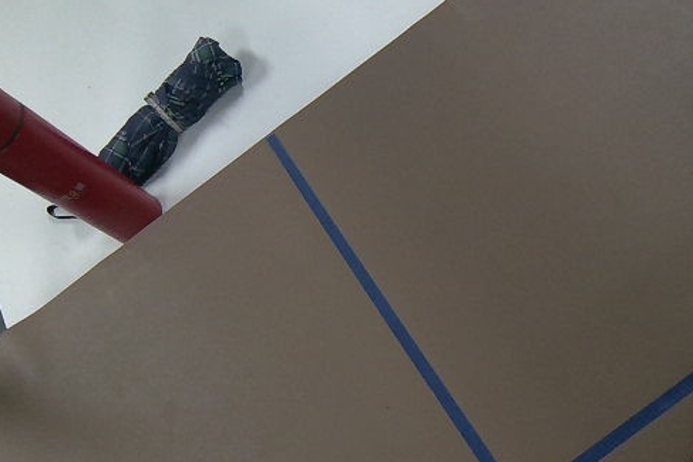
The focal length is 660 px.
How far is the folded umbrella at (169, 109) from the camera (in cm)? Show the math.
Actual size ≈ 6.0 cm
Edge pixels: (151, 93), (189, 127)
Size in pixels = sqrt((189 - 151)^2 + (127 - 93)^2) = 51 px
Depth = focal length * actual size / size in pixels = 660 * 6.0 / 51 = 77.6 cm
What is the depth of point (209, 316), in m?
0.569
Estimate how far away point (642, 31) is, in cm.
54.5
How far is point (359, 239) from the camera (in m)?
0.553
